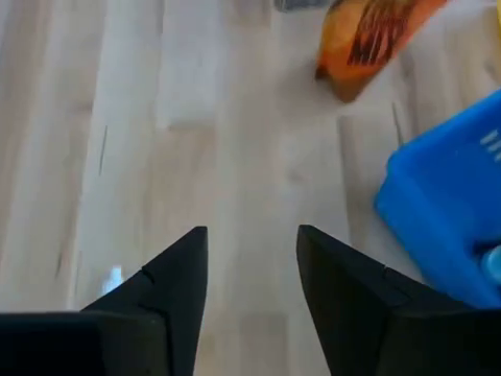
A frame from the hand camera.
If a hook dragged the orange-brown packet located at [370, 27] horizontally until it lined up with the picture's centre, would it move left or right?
left
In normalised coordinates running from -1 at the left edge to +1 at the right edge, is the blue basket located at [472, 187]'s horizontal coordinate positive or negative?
positive
